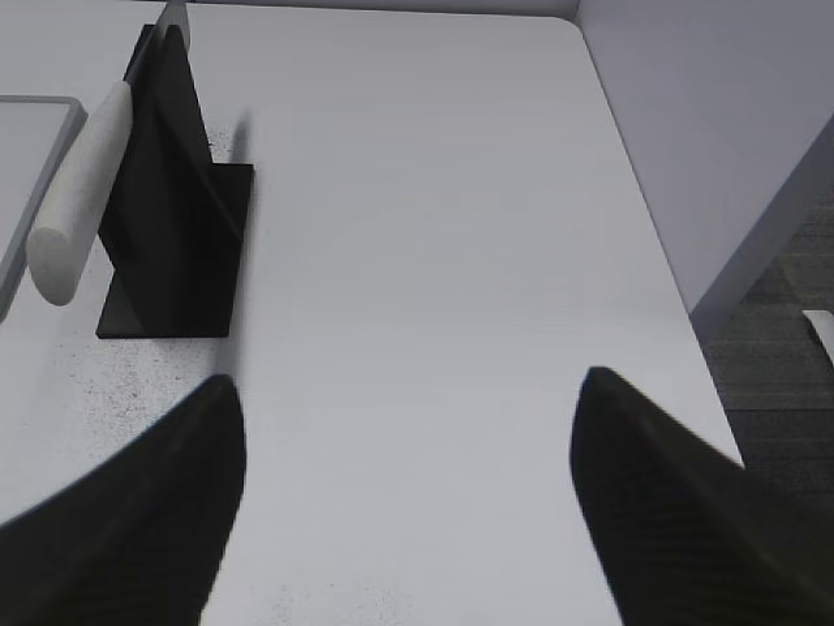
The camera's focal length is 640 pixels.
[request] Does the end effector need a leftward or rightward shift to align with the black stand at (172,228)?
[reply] Left
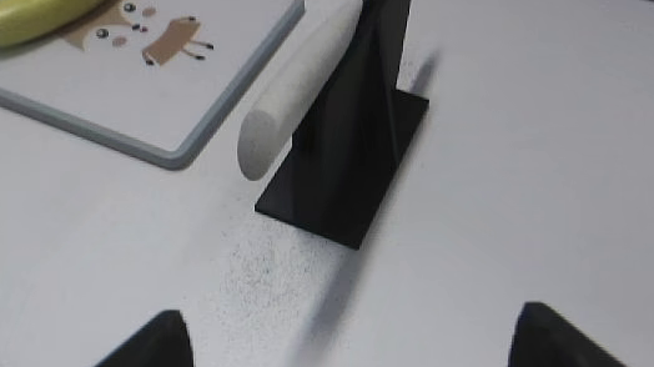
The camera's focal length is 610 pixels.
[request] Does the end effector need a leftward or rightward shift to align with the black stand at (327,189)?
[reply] Left
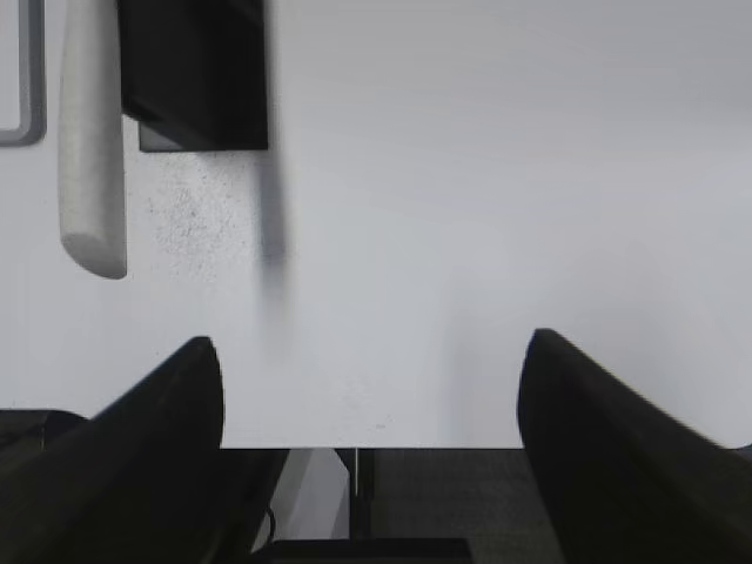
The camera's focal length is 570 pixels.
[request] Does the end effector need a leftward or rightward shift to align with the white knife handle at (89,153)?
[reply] Left
